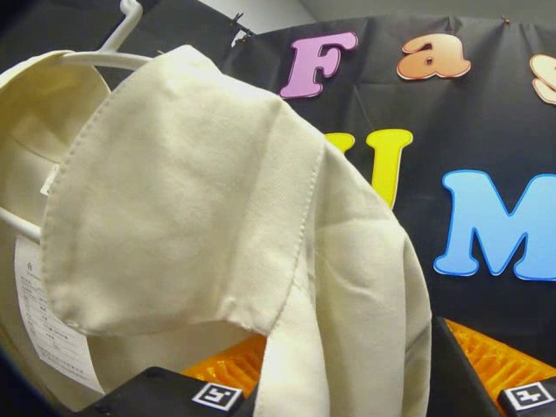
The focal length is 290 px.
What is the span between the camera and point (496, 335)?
447 millimetres

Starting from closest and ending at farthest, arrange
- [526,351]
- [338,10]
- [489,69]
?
[526,351] < [489,69] < [338,10]

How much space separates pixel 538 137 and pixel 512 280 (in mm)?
422

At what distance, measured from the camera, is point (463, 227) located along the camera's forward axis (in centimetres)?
53.3

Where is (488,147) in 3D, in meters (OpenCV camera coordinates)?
(0.496, -0.175, 0.522)

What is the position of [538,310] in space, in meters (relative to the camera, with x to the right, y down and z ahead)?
(0.575, 0.290, 0.395)

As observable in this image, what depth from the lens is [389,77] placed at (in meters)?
0.707

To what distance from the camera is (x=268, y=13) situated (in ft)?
5.547

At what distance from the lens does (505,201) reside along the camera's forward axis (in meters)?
0.482

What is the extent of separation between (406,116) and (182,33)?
1058 millimetres

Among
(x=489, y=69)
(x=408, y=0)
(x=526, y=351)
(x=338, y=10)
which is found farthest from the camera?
(x=338, y=10)

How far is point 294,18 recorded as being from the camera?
186.9cm

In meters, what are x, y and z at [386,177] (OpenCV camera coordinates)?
(0.269, -0.089, 0.657)

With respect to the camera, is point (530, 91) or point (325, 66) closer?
point (530, 91)

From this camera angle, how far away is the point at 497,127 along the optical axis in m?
0.512

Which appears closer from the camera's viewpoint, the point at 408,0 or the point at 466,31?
the point at 466,31

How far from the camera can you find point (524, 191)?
0.458 metres

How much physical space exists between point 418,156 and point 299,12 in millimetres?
2138

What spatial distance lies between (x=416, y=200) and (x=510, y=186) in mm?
239

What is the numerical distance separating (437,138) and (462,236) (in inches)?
11.36

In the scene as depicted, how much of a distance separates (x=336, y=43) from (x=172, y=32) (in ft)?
2.427

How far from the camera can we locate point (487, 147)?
523 millimetres

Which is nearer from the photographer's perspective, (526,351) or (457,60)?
(526,351)
